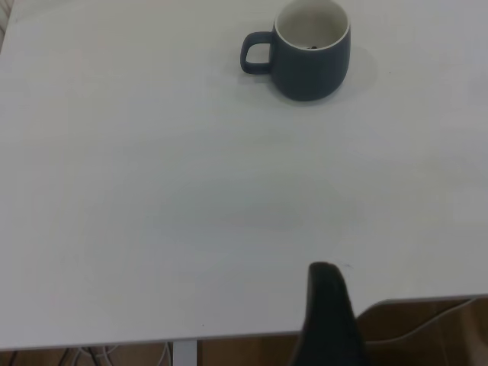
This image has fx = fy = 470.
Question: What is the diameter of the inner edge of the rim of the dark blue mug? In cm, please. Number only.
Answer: 7.2

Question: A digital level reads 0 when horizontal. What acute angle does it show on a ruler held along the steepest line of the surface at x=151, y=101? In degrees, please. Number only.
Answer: 0

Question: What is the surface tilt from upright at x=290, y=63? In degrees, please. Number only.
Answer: 1

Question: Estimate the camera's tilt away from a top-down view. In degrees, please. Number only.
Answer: 28

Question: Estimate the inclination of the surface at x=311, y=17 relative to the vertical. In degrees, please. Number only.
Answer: 2

